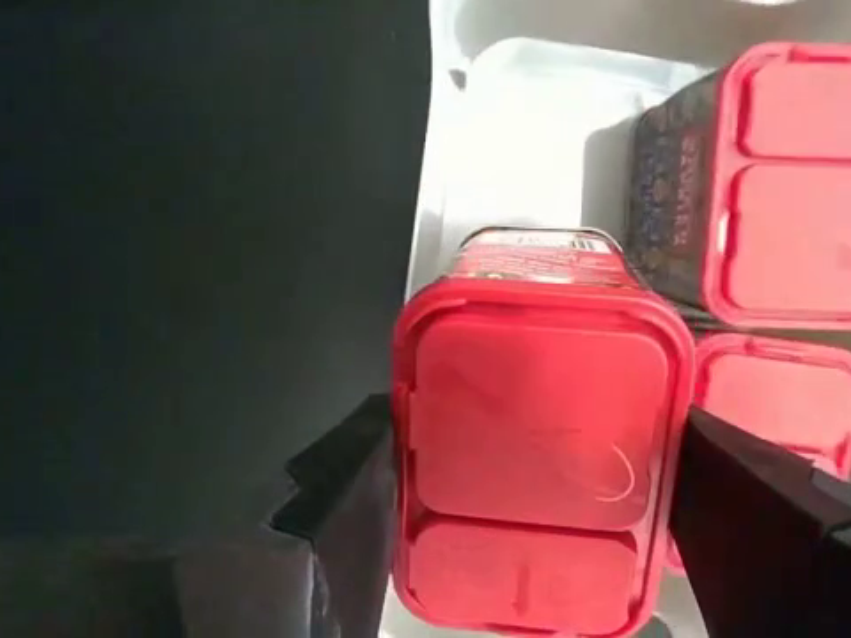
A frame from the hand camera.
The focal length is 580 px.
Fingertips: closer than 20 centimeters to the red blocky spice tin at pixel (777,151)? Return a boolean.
true
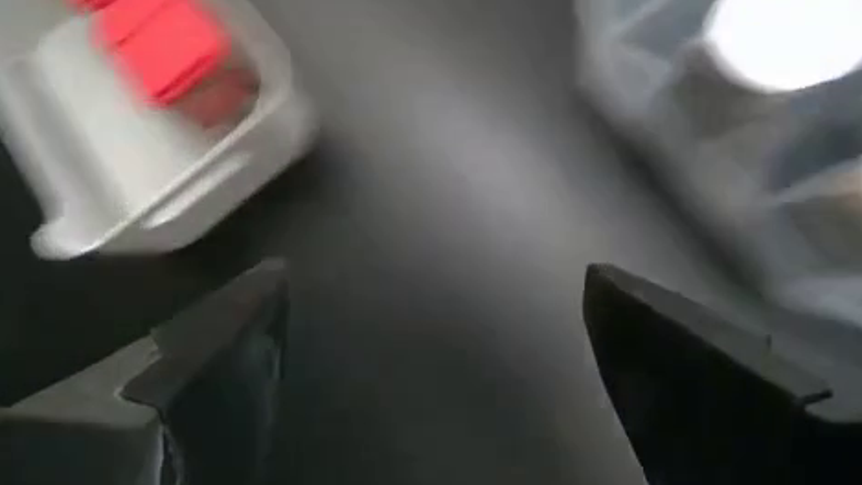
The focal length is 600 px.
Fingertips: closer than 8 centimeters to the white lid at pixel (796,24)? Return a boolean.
false
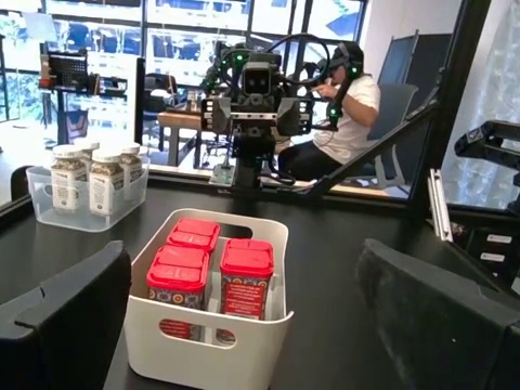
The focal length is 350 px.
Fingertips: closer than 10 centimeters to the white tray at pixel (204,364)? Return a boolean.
false
